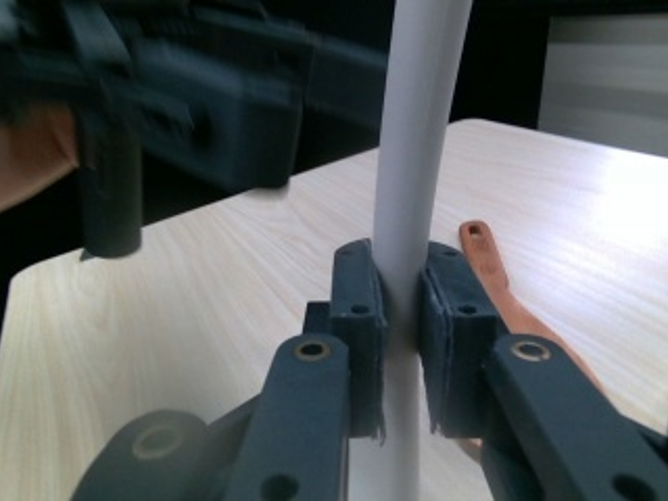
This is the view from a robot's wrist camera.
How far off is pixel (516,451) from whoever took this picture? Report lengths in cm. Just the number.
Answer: 6.6
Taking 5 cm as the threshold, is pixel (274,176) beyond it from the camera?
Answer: yes
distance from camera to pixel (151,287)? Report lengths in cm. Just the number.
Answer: 38.0
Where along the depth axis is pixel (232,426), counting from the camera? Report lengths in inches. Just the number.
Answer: 2.5
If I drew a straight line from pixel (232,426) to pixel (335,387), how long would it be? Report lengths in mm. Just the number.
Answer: 15
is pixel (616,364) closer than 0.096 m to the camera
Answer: no
